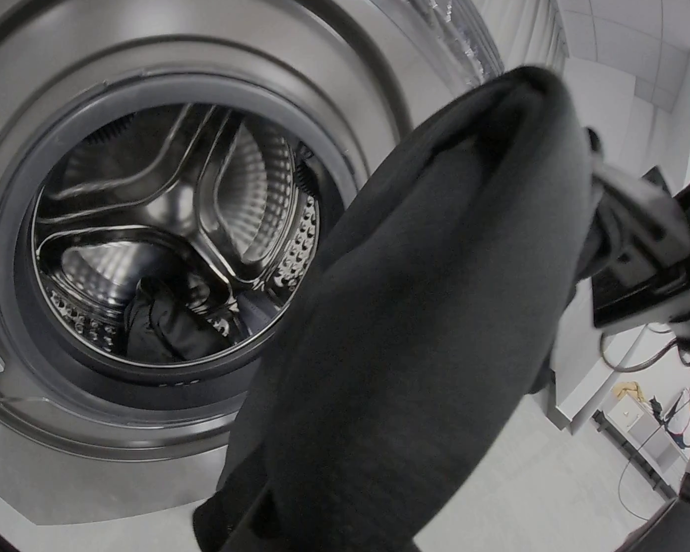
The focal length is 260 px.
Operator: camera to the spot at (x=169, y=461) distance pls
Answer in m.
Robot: 0.23 meters
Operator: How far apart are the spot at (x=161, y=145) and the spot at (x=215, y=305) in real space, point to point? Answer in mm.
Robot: 335 millimeters
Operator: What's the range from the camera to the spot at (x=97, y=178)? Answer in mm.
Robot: 271 millimeters
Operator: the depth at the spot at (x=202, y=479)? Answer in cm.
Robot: 29 centimeters
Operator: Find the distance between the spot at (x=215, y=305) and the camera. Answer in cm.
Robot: 51 centimeters
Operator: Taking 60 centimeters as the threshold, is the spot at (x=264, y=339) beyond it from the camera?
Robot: No
